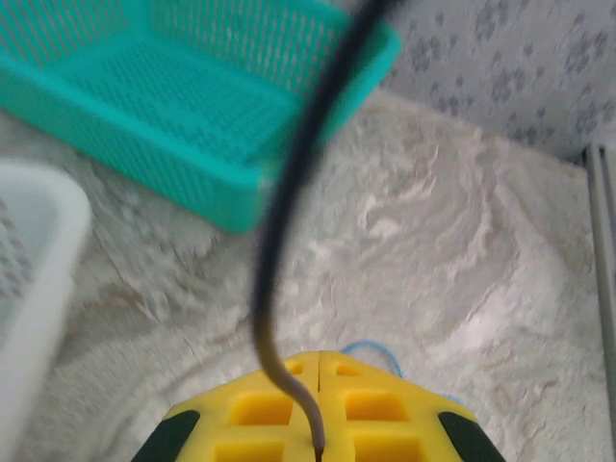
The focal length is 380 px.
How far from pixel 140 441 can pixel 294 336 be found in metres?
0.11

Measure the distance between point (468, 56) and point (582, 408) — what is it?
42.1 cm

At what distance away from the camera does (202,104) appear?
40.7cm

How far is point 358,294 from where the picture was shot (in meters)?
0.30

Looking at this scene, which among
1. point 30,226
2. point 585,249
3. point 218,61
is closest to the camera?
point 30,226

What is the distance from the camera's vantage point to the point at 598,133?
0.49 meters

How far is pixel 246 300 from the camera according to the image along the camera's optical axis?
0.914 feet

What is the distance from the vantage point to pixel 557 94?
481 millimetres

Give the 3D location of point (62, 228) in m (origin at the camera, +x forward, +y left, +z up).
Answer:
(0.172, 0.115, 0.001)

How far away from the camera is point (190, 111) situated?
1.299ft

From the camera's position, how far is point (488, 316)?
0.31 metres

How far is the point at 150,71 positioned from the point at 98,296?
11.19 inches

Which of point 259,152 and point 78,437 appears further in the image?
point 259,152

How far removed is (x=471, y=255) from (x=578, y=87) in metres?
0.30

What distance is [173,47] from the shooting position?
461 millimetres

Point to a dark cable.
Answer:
(290, 192)

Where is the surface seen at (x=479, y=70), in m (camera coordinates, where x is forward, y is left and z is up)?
(0.498, -0.222, 0.214)

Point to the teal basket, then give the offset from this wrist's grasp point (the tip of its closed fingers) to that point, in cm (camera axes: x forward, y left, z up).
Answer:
[193, 107], offset (30.7, 12.7, 16.7)

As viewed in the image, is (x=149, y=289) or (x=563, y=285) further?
(x=563, y=285)
